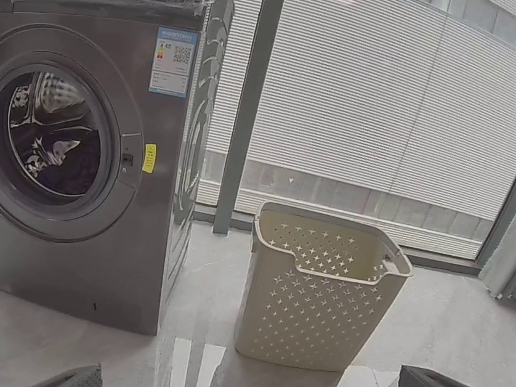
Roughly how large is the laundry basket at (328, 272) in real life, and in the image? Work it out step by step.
Physical size: about 41.6 cm
Edges: (311, 368), (338, 217)
Size in the image = sqrt((338 - 311)^2 + (368 - 217)^2) = 153 px
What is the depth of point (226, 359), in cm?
77.1
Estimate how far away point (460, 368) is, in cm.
86.1
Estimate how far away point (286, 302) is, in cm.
69.7
